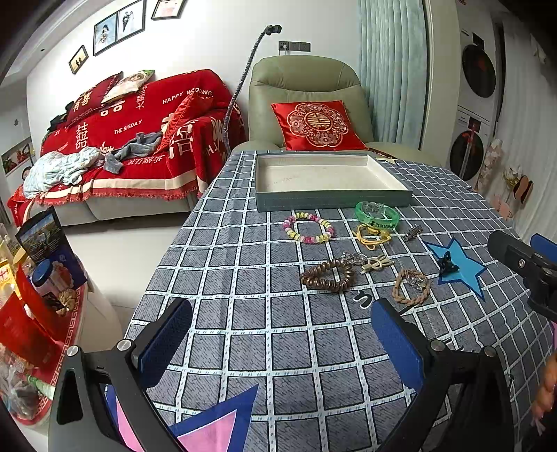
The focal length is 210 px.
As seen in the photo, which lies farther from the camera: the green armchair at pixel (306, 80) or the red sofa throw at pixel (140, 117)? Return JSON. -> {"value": "red sofa throw"}
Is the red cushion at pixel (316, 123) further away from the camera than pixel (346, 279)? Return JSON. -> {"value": true}
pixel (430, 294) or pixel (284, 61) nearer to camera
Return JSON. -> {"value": "pixel (430, 294)"}
